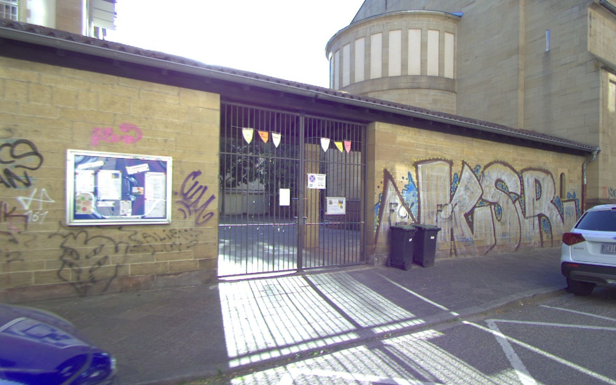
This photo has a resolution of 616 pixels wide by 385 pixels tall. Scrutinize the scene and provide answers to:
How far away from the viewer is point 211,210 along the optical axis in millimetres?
5885

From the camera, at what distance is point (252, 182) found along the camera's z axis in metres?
40.1

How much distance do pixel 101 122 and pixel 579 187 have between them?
49.2 feet

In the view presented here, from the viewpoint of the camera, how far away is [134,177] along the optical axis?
17.5ft

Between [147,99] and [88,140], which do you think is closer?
[88,140]

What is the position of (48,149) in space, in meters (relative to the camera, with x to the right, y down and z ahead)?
(-3.56, -0.57, 4.77)

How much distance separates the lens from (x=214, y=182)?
5.91 metres

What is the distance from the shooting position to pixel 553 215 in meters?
11.6

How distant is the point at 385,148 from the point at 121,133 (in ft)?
17.2

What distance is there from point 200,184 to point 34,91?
2.45 m

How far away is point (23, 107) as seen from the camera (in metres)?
4.66

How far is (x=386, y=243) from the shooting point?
782cm

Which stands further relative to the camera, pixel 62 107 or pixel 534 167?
pixel 534 167

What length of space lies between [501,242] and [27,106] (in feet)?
37.0

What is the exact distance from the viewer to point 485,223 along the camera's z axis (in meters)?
9.70

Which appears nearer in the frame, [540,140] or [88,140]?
[88,140]

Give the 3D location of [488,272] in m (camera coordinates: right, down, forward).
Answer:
(3.73, 1.58, 6.92)

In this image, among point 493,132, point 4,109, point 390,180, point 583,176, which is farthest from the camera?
point 583,176

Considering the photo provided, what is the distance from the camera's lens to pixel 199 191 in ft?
18.9

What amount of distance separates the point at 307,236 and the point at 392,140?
4113 mm

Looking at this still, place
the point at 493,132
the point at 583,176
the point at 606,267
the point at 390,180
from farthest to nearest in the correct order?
the point at 583,176, the point at 493,132, the point at 390,180, the point at 606,267

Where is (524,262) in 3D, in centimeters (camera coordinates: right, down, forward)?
(528, 164, 817)

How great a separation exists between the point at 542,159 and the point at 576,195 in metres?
2.46
